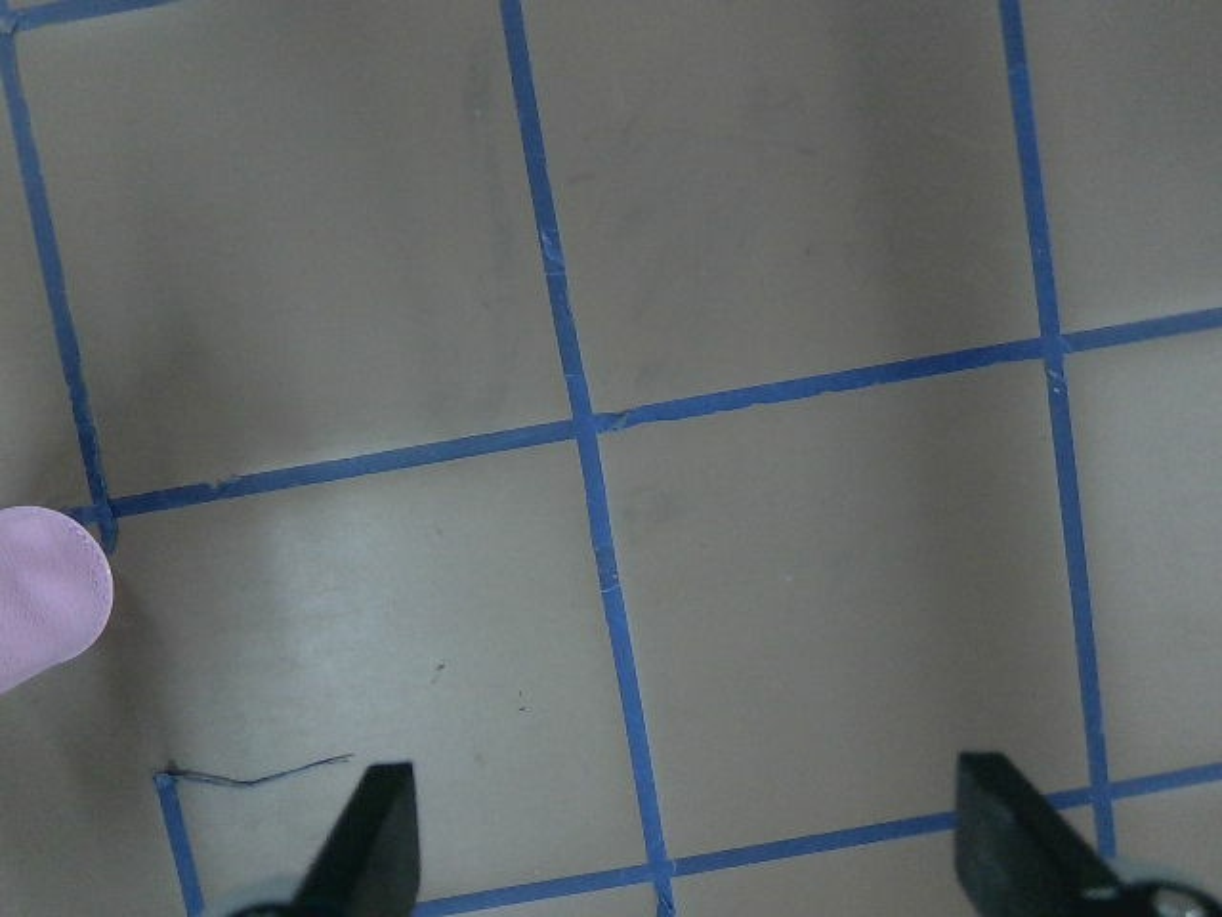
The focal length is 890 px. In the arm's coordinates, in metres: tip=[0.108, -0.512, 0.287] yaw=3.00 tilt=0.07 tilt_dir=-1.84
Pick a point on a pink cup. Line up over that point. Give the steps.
Pink cup: pixel (58, 587)
Where the gripper would land: (635, 549)
Error right in the image ≈ -0.289 m
Error up in the image ≈ -0.012 m
Image right, in the arm's axes = (cos(yaw), sin(yaw)) = (cos(3.00), sin(3.00)) = (-0.990, 0.141)
Image up, in the arm's axes = (-sin(yaw), cos(yaw)) = (-0.141, -0.990)
Move = error right × image right + error up × image up = -0.289 × (-0.990, 0.141) + (-0.012) × (-0.141, -0.990) = (0.288, -0.029) m
Target = tip + move = (0.108, -0.512) + (0.288, -0.029) = (0.396, -0.541) m
Distance to move = √(0.288² + (-0.029)²) = 0.289 m
Lined up before the move (within 0.02 m)? 0.289 ≥ 0.02, so no
